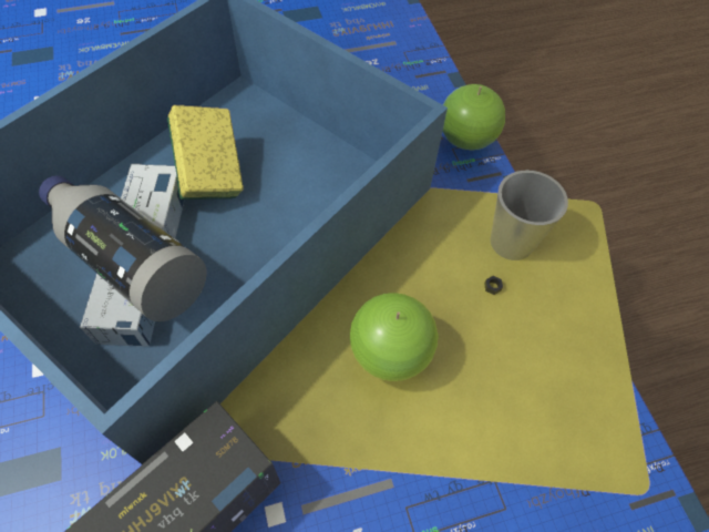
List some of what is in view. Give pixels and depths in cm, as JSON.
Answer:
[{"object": "sponge", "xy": [204, 153], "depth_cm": 58.5}, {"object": "bottle", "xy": [125, 248], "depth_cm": 45.6}, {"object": "cup", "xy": [527, 204], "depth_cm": 58.6}]

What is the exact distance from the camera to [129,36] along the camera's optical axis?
768 millimetres

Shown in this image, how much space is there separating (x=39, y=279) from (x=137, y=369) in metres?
0.15

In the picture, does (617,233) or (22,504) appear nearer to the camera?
(22,504)

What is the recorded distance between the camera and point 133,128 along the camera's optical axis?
0.63 meters

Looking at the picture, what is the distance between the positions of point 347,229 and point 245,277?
127 mm

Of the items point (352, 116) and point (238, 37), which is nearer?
point (352, 116)

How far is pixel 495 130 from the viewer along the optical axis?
63.2 centimetres

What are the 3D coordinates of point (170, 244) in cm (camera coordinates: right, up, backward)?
(-15.0, 1.8, -46.3)

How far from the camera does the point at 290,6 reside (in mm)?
811

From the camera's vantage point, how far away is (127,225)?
18.55 inches

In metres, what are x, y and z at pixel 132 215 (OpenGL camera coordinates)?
(-0.189, 0.043, -0.485)

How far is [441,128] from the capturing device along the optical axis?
558 millimetres

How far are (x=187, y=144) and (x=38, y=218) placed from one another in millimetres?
182

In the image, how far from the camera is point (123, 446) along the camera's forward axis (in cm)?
40.6

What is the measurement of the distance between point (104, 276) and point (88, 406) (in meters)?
0.13

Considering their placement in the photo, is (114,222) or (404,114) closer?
(114,222)

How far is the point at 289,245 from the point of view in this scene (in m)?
0.45
